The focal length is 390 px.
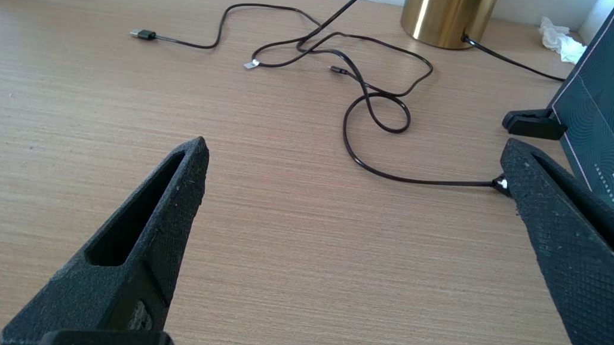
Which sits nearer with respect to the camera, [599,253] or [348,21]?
[599,253]

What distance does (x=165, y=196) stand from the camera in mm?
91

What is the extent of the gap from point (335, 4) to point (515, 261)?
449 millimetres

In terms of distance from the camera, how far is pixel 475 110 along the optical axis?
0.442m

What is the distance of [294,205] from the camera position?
1.104 feet

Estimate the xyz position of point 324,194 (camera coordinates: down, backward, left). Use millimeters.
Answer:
(19, -347, -16)

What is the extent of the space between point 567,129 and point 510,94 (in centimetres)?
8.3

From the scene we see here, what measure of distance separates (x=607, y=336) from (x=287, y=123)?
0.350m

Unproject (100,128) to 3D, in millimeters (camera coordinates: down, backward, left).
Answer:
(-43, -378, 199)

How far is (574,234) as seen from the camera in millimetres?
83

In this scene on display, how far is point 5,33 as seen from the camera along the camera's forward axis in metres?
0.466

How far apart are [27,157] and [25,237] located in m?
0.088

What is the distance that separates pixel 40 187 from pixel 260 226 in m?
0.187

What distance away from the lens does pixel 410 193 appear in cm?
35.5

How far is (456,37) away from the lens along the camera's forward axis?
50.8 cm

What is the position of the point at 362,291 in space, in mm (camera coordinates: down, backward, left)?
(90, -290, -42)

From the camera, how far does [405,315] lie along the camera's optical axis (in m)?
0.280

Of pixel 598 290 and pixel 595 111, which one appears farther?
pixel 595 111

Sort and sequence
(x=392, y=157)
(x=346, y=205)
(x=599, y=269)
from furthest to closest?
(x=392, y=157)
(x=346, y=205)
(x=599, y=269)

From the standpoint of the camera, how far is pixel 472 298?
292 mm

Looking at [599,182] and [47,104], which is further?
[47,104]

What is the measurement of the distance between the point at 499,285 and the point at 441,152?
146 millimetres

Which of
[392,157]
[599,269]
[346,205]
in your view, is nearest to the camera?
[599,269]
